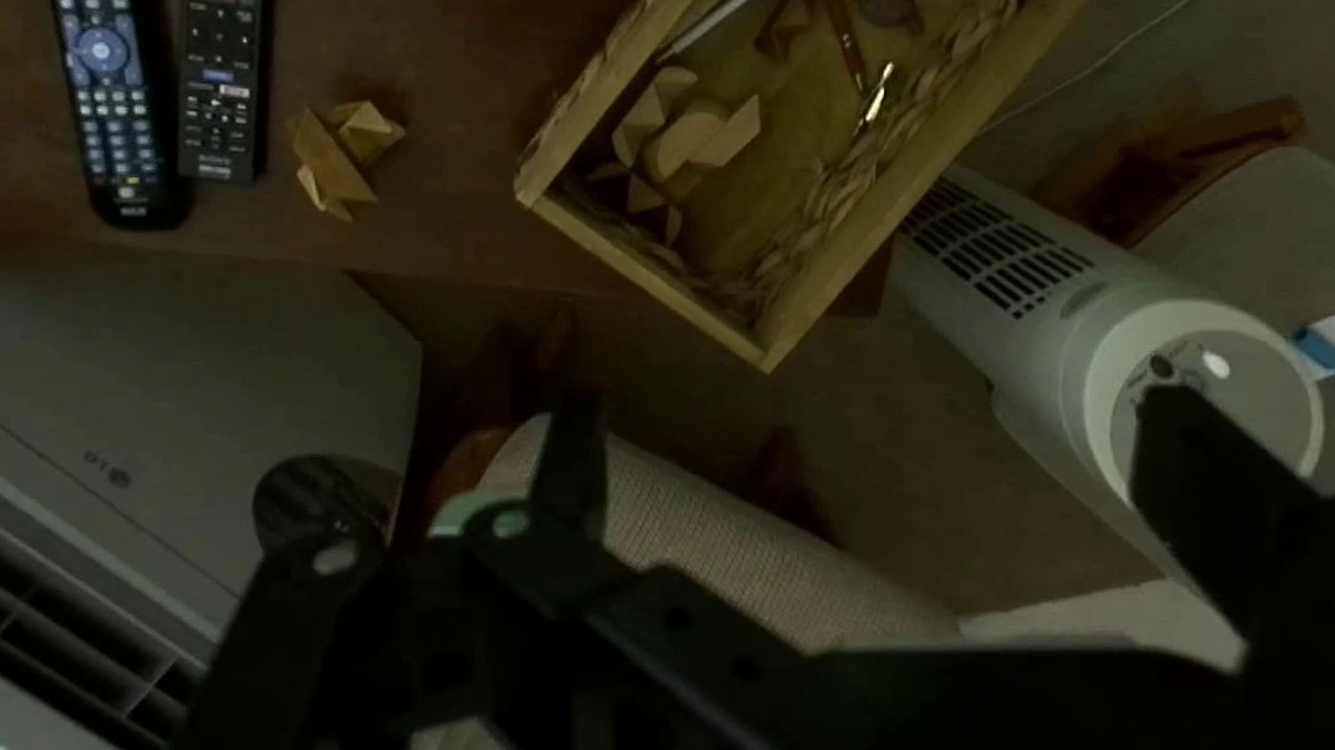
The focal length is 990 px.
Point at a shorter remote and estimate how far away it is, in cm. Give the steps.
Position in the image: (221, 153)
Opposite edges: (181, 71), (262, 73)
Size in pixels = sqrt((262 - 181)^2 + (73 - 71)^2) = 81 px
True size ≈ 4.7 cm
Distance from the camera = focal length * true size / size in pixels = 990 * 4.7 / 81 = 57.4 cm
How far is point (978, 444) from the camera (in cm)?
148.8
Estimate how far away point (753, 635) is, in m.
0.088
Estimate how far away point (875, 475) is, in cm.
147.9
